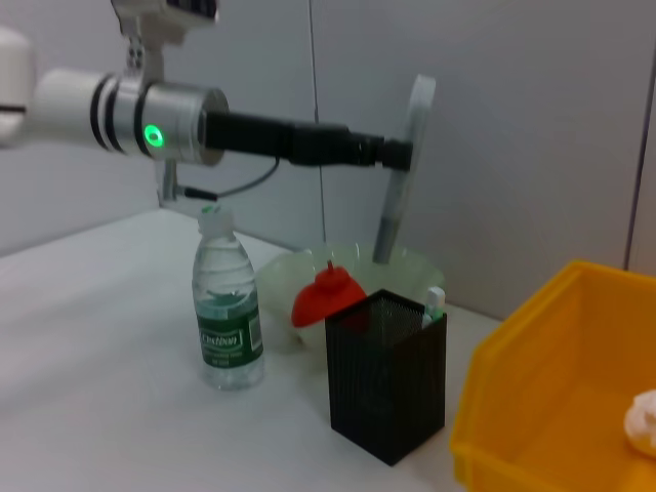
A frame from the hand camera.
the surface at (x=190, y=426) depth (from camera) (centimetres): 56
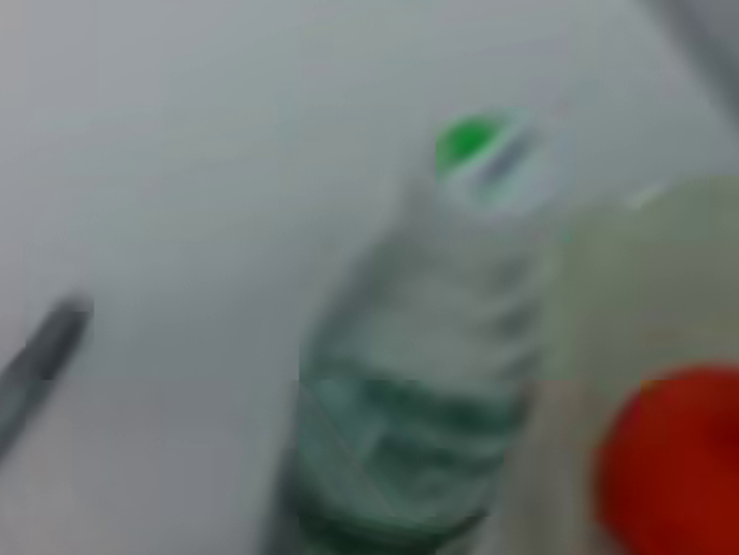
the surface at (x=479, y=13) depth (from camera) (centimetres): 60
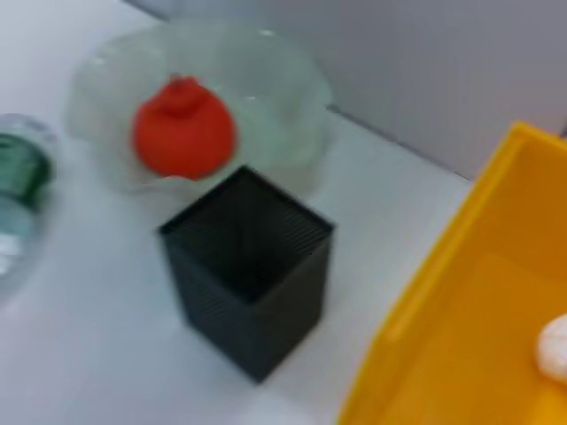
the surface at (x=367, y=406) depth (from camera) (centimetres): 29
